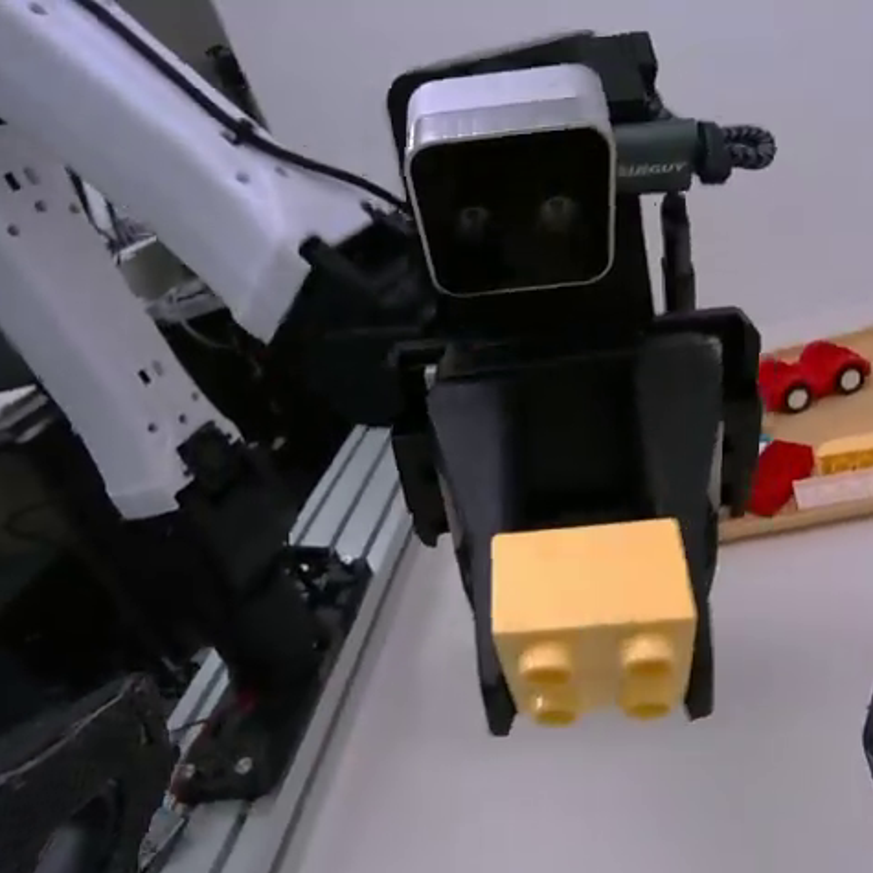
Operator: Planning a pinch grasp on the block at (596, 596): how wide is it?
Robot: 1.2 inches.
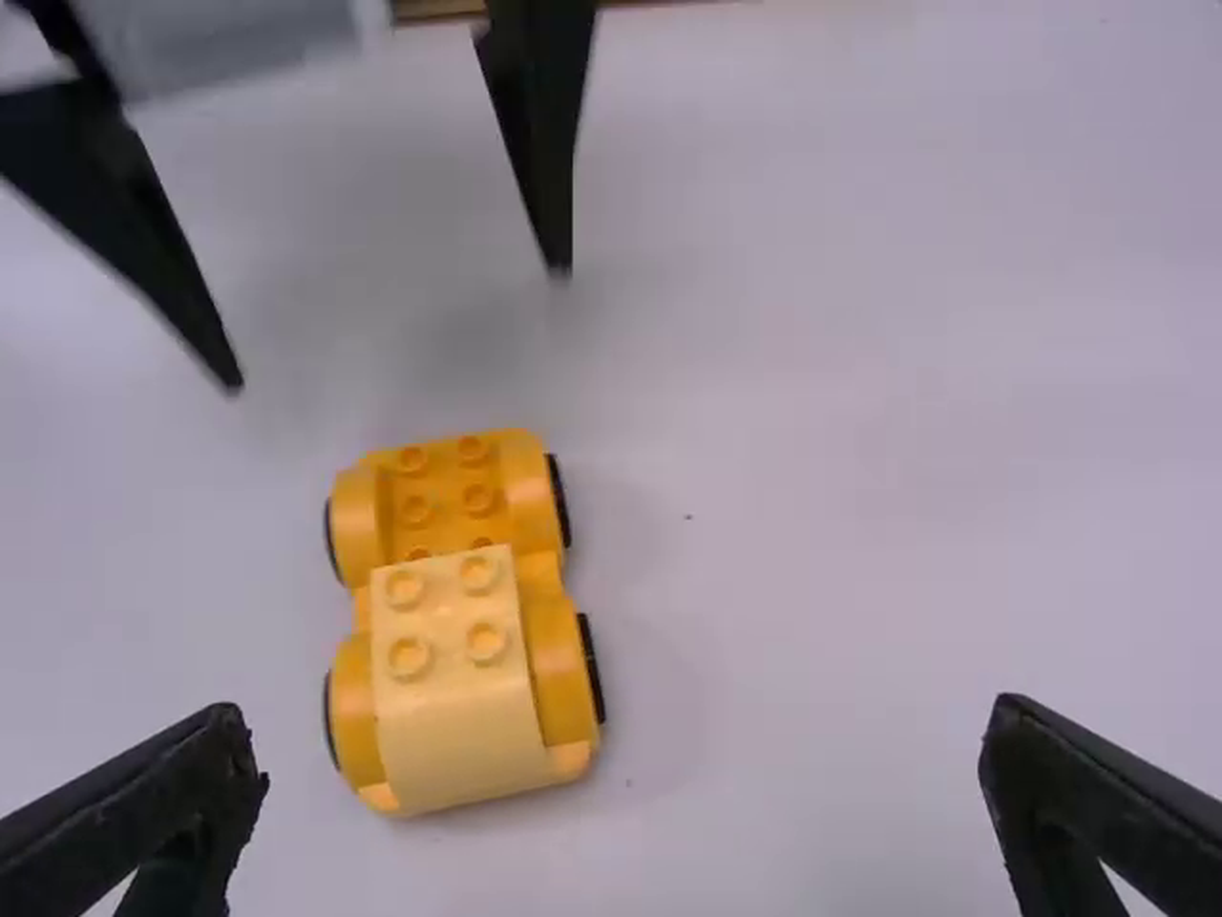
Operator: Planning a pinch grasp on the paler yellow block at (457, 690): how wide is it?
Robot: 2.1 inches.
